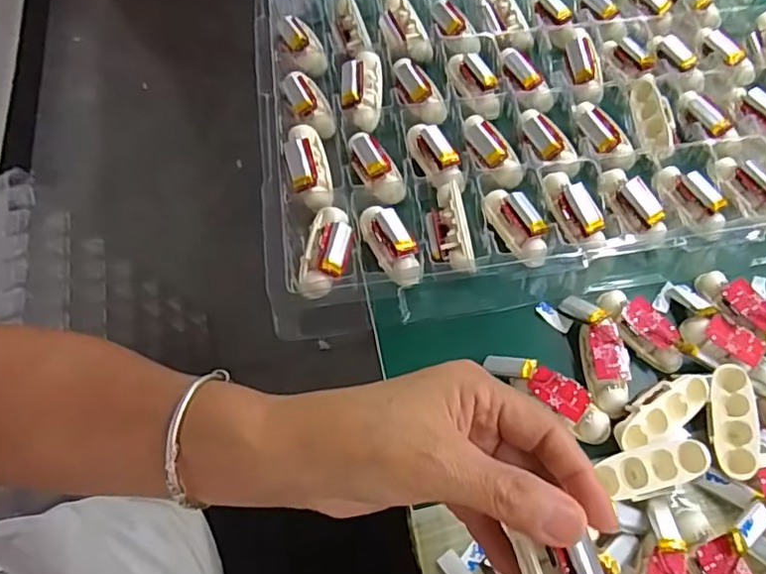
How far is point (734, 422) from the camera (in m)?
0.33
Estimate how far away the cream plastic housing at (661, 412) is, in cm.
33.0
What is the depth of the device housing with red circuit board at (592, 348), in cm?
35.7
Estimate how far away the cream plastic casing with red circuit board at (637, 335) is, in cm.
36.6
